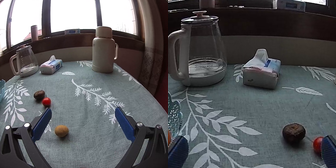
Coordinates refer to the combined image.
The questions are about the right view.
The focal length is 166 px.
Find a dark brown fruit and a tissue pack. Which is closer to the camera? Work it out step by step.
Dark brown fruit: pixel (293, 132), depth ~ 26.1 cm
Tissue pack: pixel (261, 73), depth ~ 44.0 cm
Compare the depths: 26.1 < 44.0
Closer to the camera: dark brown fruit
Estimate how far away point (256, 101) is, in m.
0.370
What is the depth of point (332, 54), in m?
0.708
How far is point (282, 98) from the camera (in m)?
0.390
